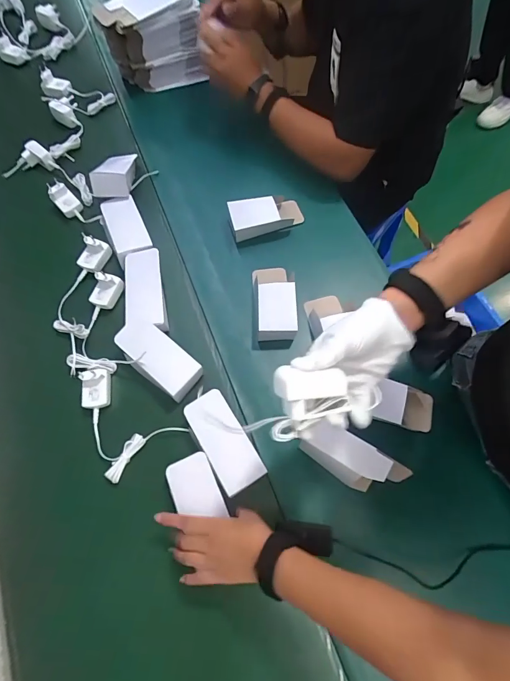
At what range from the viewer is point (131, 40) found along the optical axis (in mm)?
793

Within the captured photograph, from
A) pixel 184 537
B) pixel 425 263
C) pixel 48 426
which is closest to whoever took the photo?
pixel 425 263

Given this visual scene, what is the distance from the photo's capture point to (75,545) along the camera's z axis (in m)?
0.499

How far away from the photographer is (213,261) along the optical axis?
71.1cm

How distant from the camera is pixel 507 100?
5.631 ft

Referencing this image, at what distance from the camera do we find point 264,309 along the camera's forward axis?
23.88 inches

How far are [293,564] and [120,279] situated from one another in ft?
1.729

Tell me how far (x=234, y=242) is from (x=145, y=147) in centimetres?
35.9

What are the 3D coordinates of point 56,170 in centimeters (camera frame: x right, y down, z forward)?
(-43.0, -36.8, 80.0)

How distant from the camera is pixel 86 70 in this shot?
1.033 meters

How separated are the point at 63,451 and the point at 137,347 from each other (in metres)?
0.186

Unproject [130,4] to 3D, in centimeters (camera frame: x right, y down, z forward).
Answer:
(-26.1, -70.8, 77.5)

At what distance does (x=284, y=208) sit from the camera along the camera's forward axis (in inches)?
28.96

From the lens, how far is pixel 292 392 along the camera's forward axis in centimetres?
31.4

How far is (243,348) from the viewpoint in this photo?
25.07 inches

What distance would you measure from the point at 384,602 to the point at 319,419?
17.1cm

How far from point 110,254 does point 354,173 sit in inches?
19.92

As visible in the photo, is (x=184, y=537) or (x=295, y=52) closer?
(x=184, y=537)

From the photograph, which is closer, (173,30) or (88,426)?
(88,426)

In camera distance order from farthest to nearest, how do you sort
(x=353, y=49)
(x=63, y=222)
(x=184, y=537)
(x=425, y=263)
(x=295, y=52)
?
(x=295, y=52)
(x=63, y=222)
(x=353, y=49)
(x=184, y=537)
(x=425, y=263)

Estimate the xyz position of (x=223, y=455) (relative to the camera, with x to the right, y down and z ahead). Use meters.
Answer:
(-0.045, 0.164, 0.525)

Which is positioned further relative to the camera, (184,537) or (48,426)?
(48,426)

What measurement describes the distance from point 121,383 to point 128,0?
804 mm
